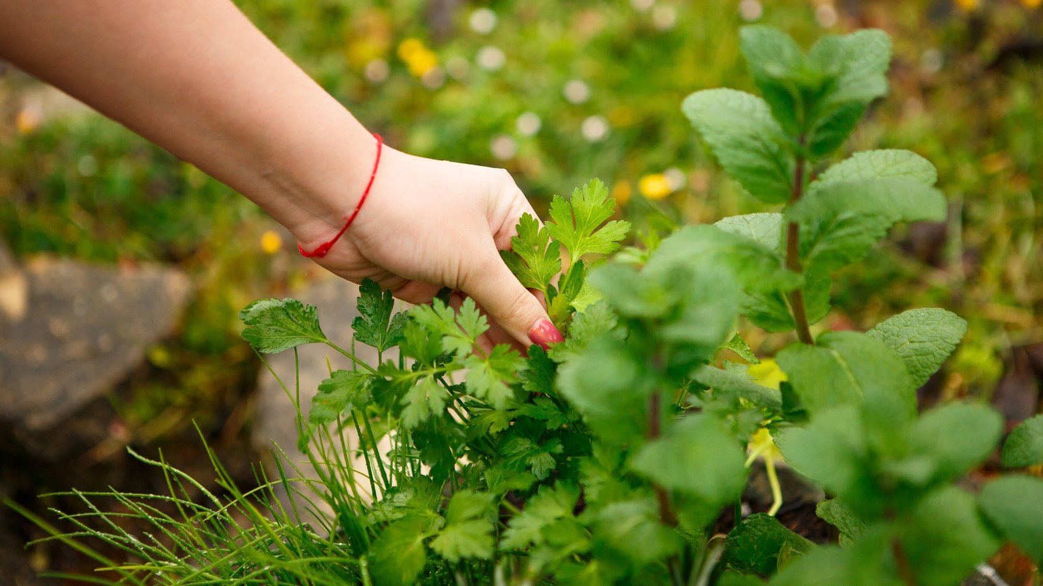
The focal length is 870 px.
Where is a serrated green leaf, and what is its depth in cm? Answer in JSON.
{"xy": [858, 217], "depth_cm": 36.7}
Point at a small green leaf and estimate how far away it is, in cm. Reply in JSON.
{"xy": [881, 167], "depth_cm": 38.5}
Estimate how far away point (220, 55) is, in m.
0.480
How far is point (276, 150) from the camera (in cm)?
50.7
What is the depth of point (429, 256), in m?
0.528
